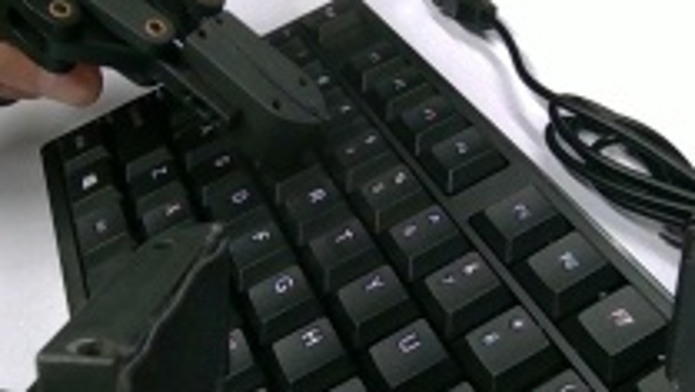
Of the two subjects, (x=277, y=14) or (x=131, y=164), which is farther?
(x=277, y=14)

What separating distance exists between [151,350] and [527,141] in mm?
171

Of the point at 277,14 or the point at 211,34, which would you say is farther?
the point at 277,14

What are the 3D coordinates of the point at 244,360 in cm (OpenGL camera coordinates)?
(-2.4, -3.8, -16.8)

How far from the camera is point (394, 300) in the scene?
0.543ft

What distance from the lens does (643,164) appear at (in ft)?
0.647

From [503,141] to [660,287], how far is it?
2.43 inches

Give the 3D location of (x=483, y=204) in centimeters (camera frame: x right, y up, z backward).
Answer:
(3.5, -0.2, -18.2)

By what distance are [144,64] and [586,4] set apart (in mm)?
158

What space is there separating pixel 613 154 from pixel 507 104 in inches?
1.68

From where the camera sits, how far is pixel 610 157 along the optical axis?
204 millimetres

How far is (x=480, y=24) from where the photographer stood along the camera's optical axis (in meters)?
0.259

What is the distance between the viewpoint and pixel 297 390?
15.8cm

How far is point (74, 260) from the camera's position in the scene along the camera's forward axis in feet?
0.707

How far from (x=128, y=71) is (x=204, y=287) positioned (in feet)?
0.430

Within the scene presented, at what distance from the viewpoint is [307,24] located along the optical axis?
0.857 ft

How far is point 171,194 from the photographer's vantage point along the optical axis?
21.6 cm

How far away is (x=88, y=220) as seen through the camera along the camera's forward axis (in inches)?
8.64

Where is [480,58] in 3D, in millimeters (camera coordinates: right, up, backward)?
(47, 49, -256)

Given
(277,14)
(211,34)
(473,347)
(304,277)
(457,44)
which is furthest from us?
(277,14)

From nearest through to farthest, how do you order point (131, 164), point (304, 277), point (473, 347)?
point (473, 347)
point (304, 277)
point (131, 164)

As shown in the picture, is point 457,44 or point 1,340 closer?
point 1,340

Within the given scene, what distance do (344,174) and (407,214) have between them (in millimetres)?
25
